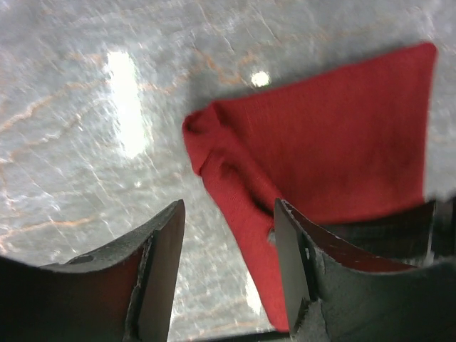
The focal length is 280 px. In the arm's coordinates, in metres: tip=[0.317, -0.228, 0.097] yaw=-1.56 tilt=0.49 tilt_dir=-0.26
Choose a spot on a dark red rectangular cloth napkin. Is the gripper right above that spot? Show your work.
Dark red rectangular cloth napkin: at (331, 142)
Spot straight below the gripper: (216, 160)
Gap right in the picture ≈ 0.098 m
Gap up in the picture ≈ 0.005 m
Picture right, in the arm's axes = (cos(yaw), sin(yaw)) = (cos(-1.56), sin(-1.56)) = (0.011, -1.000)
Picture up, in the arm's axes = (-sin(yaw), cos(yaw)) = (1.000, 0.011)
Move = gap right · picture right + gap up · picture up = 0.098 · (0.011, -1.000) + 0.005 · (1.000, 0.011) = (0.006, -0.098) m
Target = tip + move = (0.317, -0.228) + (0.006, -0.098) = (0.323, -0.326) m
Length of the move = √(0.006² + (-0.098)²) = 0.098 m
Lined up (within 0.02 m)? 0.098 ≥ 0.02, so no
